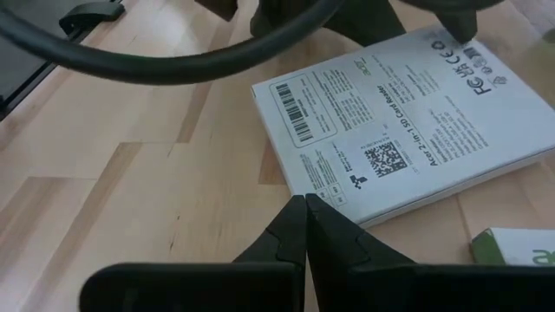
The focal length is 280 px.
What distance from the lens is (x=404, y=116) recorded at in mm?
134

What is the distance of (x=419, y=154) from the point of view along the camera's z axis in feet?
0.404

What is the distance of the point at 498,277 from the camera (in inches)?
1.39

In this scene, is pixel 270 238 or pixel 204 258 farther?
pixel 204 258

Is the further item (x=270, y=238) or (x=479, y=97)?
(x=479, y=97)

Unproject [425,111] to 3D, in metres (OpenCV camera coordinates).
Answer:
(0.070, -0.022, 0.134)

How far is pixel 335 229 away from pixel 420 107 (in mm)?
91

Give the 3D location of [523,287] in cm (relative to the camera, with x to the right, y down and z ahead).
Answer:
(3.1, 1.7, 3.6)

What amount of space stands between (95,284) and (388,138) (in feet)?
0.397

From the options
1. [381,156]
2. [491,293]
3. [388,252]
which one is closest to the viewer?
[491,293]

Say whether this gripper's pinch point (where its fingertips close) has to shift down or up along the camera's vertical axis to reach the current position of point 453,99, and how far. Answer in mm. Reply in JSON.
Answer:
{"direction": "up", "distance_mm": 47}

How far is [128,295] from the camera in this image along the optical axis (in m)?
0.037

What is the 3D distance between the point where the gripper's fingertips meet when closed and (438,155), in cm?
6.4

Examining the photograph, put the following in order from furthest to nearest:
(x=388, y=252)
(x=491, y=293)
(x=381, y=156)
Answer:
(x=381, y=156) → (x=388, y=252) → (x=491, y=293)

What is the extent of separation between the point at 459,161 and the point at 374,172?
0.119 ft

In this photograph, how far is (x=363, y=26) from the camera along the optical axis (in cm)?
17.2

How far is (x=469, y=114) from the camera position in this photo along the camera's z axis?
0.131 m

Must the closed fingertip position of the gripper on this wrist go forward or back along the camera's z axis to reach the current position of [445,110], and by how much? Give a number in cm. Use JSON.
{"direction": "forward", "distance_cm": 2.4}

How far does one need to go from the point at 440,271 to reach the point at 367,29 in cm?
16.9

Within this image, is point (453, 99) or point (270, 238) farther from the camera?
point (453, 99)

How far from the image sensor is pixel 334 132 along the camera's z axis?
0.133m

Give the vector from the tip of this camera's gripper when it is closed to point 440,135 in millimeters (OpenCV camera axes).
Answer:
(63, -29, 18)

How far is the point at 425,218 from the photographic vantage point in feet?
0.409

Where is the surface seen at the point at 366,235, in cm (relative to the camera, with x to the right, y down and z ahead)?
(2.3, 2.0, 7.2)

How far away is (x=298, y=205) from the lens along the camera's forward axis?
0.095 metres

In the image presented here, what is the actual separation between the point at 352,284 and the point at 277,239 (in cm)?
2.1
